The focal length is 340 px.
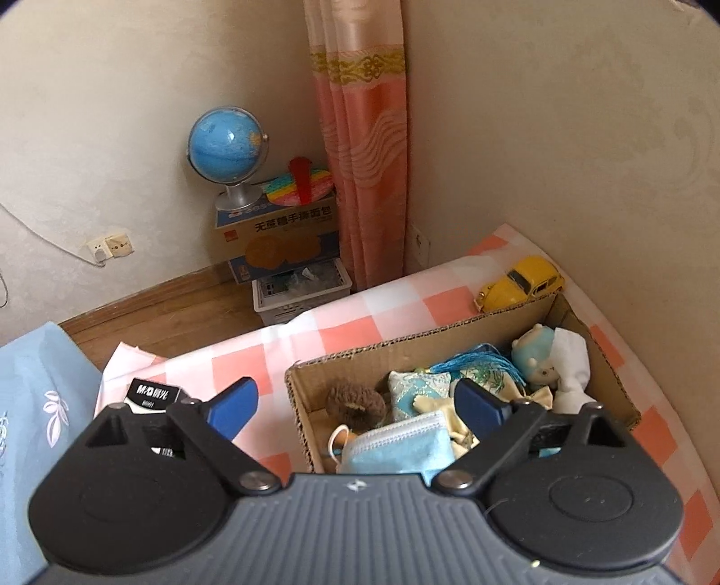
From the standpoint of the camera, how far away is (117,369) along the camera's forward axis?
0.320m

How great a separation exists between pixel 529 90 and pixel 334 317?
0.359 m

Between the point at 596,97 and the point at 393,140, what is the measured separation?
463mm

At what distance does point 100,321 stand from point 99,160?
0.686 meters

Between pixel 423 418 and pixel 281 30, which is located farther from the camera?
pixel 281 30

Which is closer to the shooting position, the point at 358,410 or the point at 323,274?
the point at 358,410

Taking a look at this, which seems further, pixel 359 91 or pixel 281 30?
pixel 281 30

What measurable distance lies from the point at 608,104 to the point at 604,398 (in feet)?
0.897

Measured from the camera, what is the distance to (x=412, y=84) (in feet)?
1.820

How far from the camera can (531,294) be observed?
301mm

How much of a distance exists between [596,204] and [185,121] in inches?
39.12

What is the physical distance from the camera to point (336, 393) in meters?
0.235

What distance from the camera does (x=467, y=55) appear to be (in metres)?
0.376

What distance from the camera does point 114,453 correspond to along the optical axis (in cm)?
5.7

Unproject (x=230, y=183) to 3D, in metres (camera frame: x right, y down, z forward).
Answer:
(-0.342, -0.324, 0.829)

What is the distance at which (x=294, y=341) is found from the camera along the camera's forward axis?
318mm

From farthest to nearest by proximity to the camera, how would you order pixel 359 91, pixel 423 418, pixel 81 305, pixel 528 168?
pixel 81 305 > pixel 359 91 > pixel 528 168 > pixel 423 418

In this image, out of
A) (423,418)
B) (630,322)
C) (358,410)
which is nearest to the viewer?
(423,418)

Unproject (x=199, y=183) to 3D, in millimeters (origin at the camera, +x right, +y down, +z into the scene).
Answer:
(-490, -374, 920)

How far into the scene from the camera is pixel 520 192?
400 millimetres

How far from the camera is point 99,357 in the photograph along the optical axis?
1.003 m

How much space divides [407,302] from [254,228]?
62.8 cm

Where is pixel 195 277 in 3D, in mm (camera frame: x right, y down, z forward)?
(-594, -94, 1134)
